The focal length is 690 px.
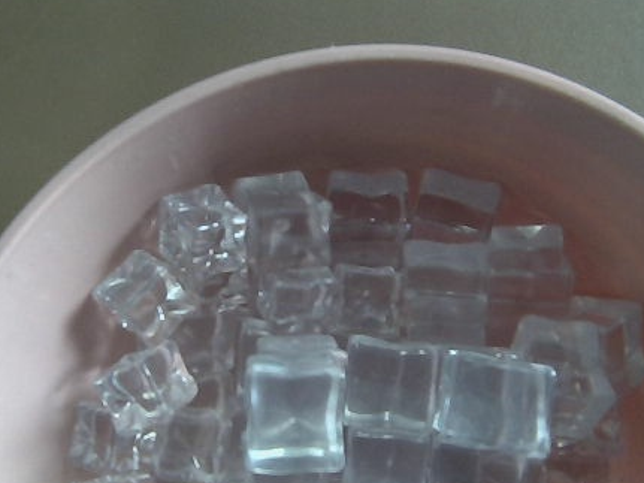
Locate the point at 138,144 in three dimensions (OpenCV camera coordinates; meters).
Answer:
(-0.041, -0.022, 0.153)

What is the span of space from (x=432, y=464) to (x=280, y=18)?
16.1cm

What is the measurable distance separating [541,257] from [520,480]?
0.061 m

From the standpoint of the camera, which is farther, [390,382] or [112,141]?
[390,382]

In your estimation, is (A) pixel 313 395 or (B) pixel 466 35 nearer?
(A) pixel 313 395

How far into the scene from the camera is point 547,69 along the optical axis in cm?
25.0

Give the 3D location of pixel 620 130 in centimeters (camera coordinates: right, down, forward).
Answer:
(6.4, -2.4, 15.2)

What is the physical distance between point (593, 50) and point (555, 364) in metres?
0.123

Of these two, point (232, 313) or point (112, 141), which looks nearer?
point (112, 141)

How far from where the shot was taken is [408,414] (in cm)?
18.5

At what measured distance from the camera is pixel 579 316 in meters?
0.192

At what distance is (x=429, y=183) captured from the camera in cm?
19.9

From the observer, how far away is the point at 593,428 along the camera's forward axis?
190mm

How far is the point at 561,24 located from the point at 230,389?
0.173m

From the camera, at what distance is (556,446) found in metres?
0.195

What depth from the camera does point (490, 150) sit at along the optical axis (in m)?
0.182

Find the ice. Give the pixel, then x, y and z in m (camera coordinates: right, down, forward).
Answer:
(295, 408), at (-0.007, 0.044, 0.182)

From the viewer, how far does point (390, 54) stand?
0.149m
